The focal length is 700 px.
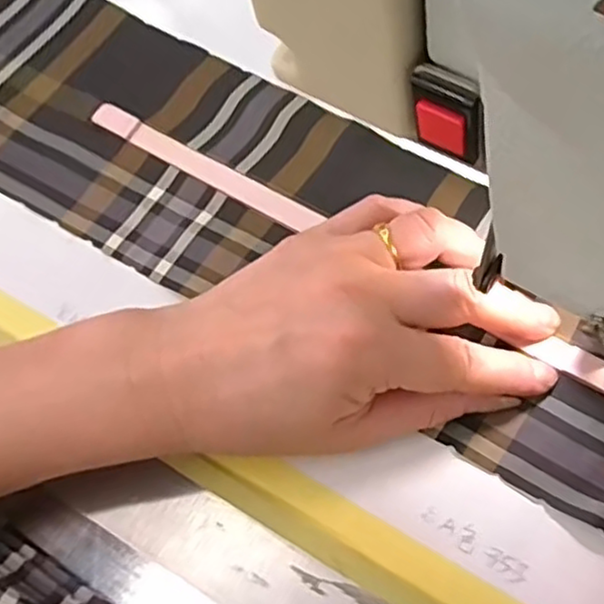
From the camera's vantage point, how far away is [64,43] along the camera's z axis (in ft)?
1.32

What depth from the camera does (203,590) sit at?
260 mm

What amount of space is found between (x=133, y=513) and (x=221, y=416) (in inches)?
2.59

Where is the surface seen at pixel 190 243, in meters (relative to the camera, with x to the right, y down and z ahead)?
(-0.047, -0.024, 0.330)

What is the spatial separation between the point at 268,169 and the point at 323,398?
14.2 centimetres

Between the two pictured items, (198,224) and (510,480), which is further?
(198,224)

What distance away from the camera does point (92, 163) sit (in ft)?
1.18

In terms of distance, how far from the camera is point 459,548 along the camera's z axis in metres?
0.25

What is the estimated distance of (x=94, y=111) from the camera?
37.0cm

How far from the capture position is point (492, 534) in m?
0.25

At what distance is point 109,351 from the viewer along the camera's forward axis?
0.840ft

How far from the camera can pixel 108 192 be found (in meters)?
0.35

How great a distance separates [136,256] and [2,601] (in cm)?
14.7

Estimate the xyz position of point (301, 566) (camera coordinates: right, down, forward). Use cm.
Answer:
(0.1, 9.9, 25.7)

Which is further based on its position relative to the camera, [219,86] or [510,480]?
[219,86]

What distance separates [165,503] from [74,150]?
18.1 centimetres

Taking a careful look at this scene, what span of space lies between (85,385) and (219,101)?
17.2 cm

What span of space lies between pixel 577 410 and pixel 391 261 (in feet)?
0.32

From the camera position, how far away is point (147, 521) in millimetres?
278

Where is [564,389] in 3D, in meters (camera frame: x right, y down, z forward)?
(0.106, 0.036, 0.266)
